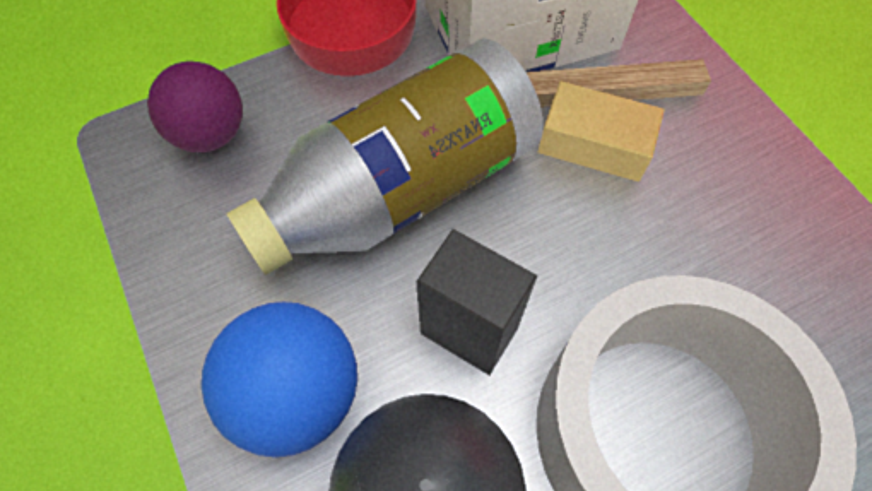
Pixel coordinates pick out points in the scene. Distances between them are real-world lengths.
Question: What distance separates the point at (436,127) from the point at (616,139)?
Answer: 0.091 metres

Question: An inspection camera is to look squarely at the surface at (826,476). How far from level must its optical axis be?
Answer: 89°

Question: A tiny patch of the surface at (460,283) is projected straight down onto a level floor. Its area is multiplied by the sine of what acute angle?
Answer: 90°

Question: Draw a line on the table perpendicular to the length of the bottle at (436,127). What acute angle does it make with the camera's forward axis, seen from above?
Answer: 35°

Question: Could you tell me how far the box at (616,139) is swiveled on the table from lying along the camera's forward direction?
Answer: 70°

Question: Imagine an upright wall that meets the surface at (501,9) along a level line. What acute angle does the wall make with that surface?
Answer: 0°

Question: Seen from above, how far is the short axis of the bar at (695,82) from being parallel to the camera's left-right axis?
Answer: 85°

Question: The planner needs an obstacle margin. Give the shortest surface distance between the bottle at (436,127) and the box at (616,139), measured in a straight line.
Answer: 0.008 metres

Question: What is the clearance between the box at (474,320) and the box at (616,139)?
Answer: 0.086 metres

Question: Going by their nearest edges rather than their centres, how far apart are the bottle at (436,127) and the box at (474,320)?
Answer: 0.028 metres

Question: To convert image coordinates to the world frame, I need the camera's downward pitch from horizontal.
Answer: 64°

